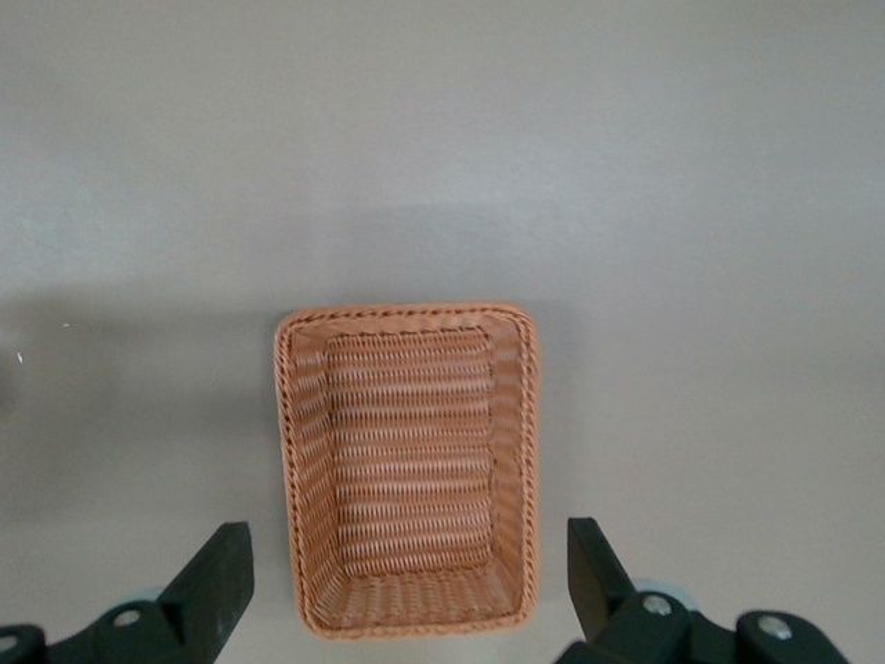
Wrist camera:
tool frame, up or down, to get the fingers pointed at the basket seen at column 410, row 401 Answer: Move the gripper down.
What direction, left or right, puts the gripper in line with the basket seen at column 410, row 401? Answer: My answer: left.
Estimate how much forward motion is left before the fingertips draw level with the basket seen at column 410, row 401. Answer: 398 millimetres.
